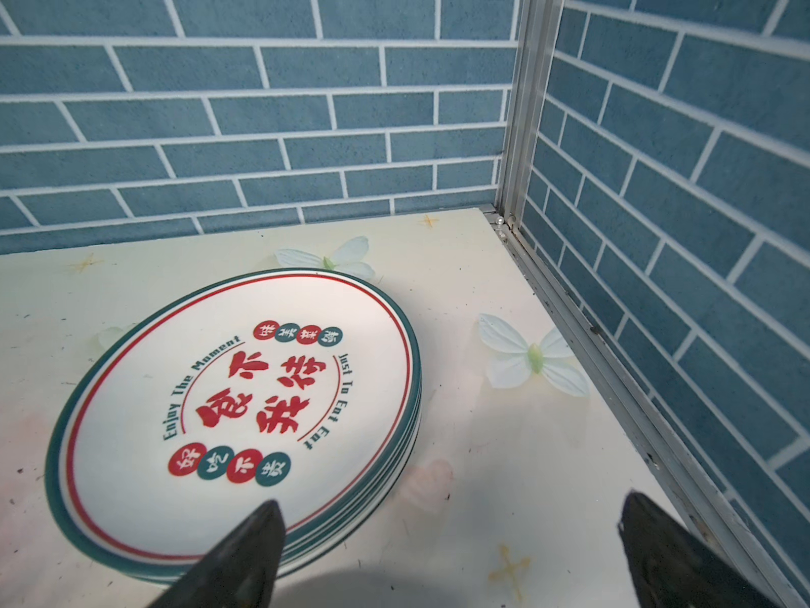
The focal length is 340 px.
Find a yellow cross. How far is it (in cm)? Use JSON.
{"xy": [522, 564], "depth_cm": 20.0}
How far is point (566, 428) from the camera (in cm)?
26.2
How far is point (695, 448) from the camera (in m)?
0.297
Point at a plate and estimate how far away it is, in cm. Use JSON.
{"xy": [252, 397], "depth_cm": 22.2}
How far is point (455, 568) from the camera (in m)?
0.197
